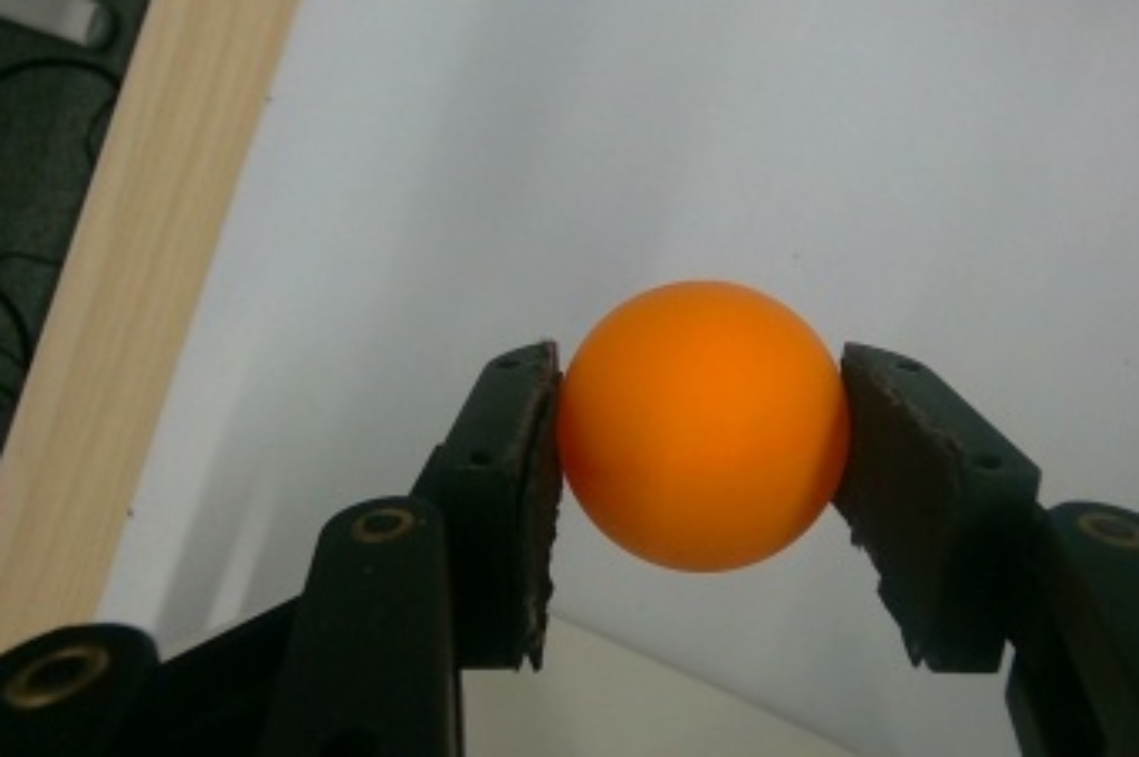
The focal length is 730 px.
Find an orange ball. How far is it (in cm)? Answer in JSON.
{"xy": [701, 410], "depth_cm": 7.8}
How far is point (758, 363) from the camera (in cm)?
8.1
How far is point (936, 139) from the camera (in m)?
0.280
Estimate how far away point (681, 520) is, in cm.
7.9
